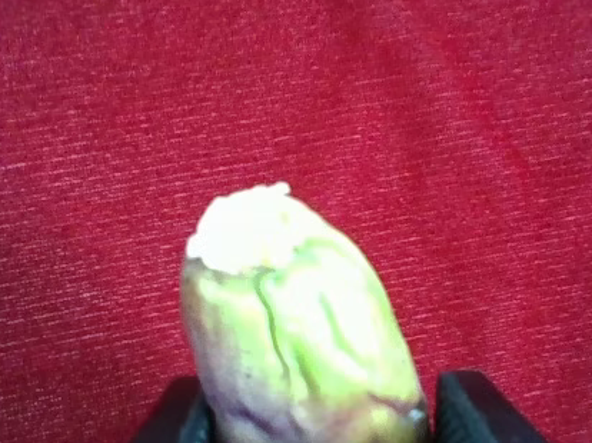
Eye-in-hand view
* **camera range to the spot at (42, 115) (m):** 0.20
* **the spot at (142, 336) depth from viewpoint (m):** 0.19
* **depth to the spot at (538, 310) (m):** 0.21
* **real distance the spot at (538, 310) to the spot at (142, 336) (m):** 0.09
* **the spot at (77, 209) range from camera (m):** 0.20
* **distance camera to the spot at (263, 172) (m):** 0.20
